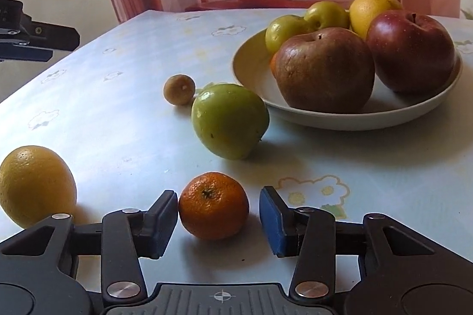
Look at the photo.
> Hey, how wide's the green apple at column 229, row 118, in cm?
Maybe 4.6 centimetres.
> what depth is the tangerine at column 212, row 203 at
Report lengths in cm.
The tangerine at column 212, row 203 sits about 12.6 centimetres away.
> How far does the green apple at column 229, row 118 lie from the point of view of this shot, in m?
Roughly 0.182 metres from the viewpoint.
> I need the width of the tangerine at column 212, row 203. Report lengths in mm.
It measures about 29 millimetres.
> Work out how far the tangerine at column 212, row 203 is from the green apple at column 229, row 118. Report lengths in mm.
~66 millimetres
